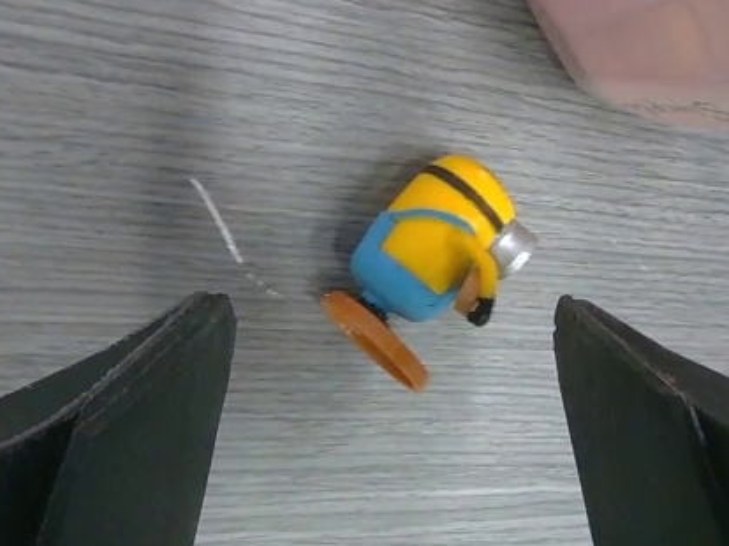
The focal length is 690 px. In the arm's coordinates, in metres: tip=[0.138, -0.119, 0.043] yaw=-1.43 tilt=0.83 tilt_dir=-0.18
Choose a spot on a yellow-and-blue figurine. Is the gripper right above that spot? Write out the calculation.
Yellow-and-blue figurine: pixel (434, 259)
Spot straight below the gripper: (368, 296)
Gap right in the image ≈ 0.013 m
Gap up in the image ≈ 0.009 m
Image right, in the arm's axes = (cos(yaw), sin(yaw)) = (cos(-1.43), sin(-1.43)) = (0.140, -0.990)
Image up, in the arm's axes = (-sin(yaw), cos(yaw)) = (0.990, 0.140)
Move = gap right × image right + gap up × image up = 0.013 × (0.140, -0.990) + 0.009 × (0.990, 0.140) = (0.011, -0.012) m
Goal = tip + move = (0.138, -0.119) + (0.011, -0.012) = (0.149, -0.131) m
Distance to move = √(0.011² + (-0.012)²) = 0.016 m
Lined up (within 0.02 m)? 0.016 < 0.02, so yes
